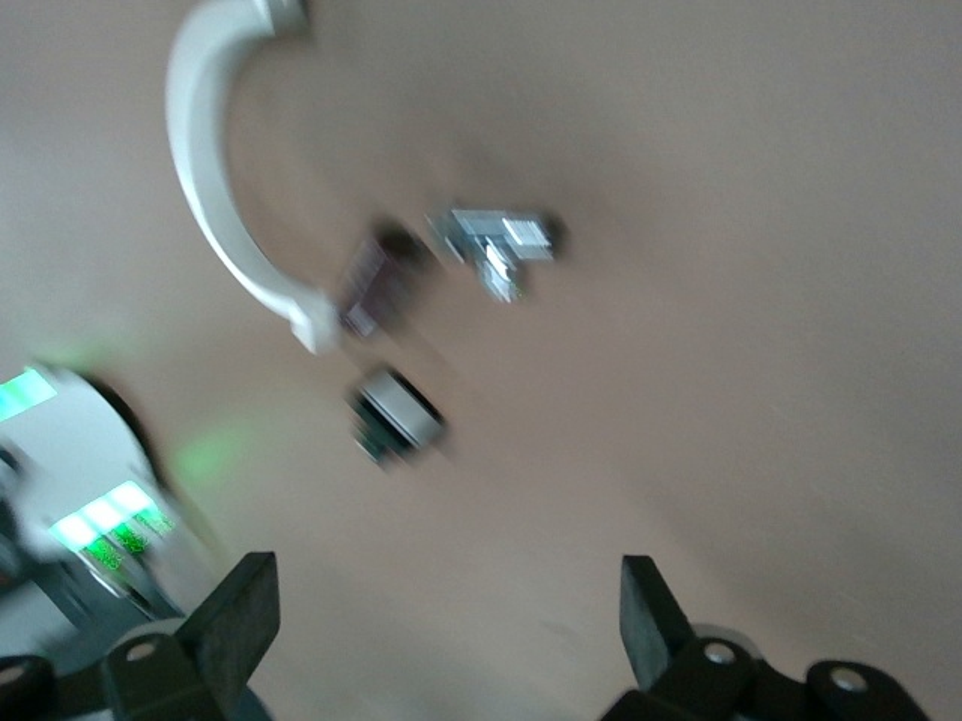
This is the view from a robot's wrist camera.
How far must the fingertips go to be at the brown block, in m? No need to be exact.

0.19 meters

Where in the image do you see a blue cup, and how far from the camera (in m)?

No blue cup in view, so I can't say.

